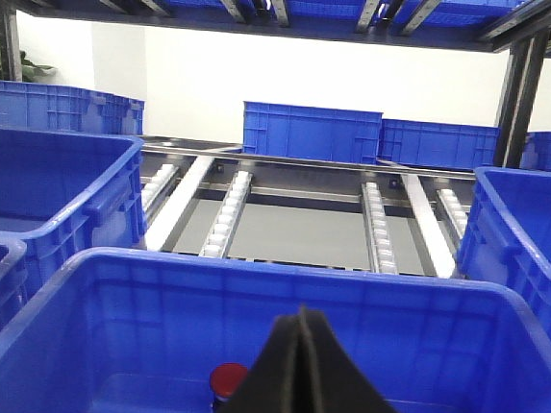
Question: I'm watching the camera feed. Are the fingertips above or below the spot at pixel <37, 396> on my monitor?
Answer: The fingertips appear above the spot at pixel <37, 396> in the picture.

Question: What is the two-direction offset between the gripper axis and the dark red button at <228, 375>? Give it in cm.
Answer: It's 6.4 cm left and 22.4 cm down in the gripper's frame.

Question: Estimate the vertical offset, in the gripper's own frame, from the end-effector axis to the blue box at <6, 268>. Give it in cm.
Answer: For the arm to point straight at the blue box at <6, 268>, its up/down shift in the end effector's frame is 12.2 cm down.

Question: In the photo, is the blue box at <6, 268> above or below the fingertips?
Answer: In the photo, the blue box at <6, 268> is above the fingertips.

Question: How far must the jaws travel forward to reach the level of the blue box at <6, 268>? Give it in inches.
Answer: I'd say 11.4 in.

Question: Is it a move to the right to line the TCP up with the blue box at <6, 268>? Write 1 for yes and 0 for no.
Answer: 0

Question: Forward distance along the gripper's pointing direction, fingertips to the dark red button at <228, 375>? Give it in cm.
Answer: Estimated 27.1 cm.

